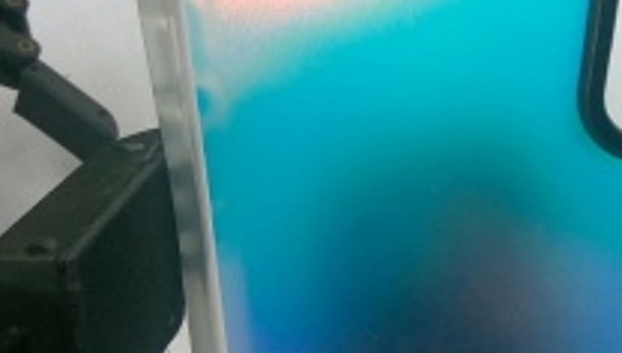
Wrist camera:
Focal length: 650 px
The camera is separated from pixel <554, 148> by 7 centimetres.
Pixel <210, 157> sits 8 centimetres from the camera.
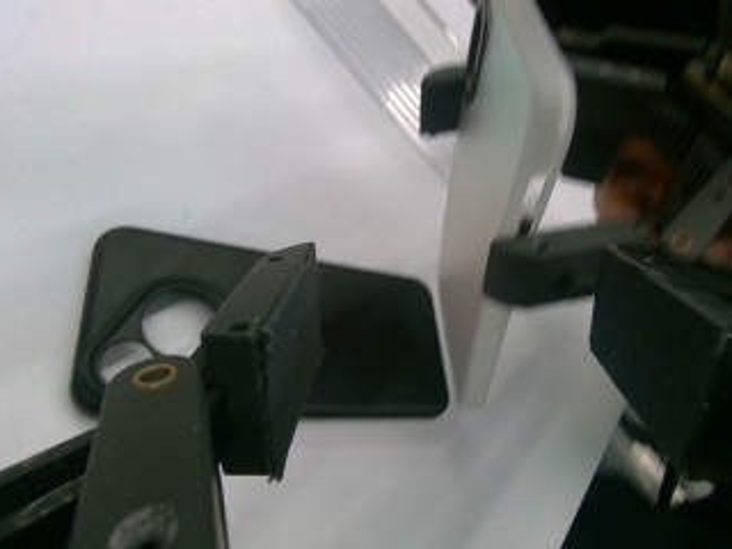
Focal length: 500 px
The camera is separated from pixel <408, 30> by 41 centimetres.
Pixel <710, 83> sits 16 centimetres from the camera.
